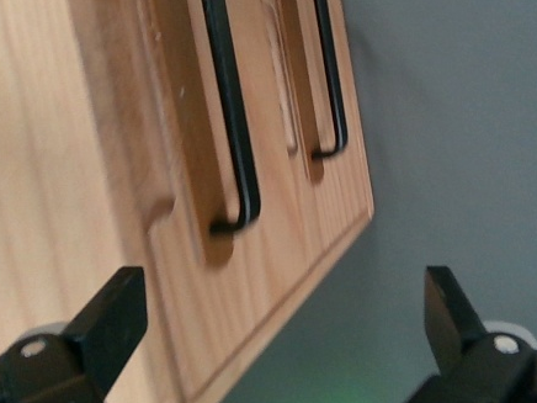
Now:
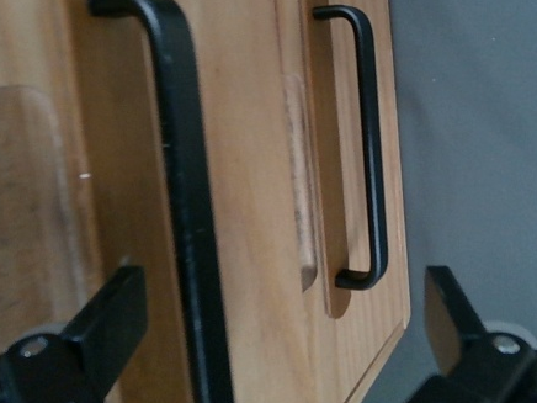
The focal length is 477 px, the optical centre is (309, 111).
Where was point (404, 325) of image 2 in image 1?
[369, 215]
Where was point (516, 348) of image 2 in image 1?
on the gripper
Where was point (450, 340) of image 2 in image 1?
on the gripper
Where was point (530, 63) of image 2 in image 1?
out of view
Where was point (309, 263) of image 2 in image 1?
[291, 138]
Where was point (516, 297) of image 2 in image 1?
[450, 178]
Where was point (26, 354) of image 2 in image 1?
on the gripper
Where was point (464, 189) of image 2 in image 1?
[404, 100]
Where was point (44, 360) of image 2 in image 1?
on the gripper
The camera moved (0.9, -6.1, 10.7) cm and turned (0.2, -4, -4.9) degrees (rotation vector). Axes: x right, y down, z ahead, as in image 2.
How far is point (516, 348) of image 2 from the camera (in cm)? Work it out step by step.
Match in image 1: it moves with the camera, so can't triangulate
Depth by eye: about 9.2 cm
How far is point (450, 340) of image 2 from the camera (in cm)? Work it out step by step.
Match in image 1: it moves with the camera, so can't triangulate
Depth by eye: about 10.8 cm
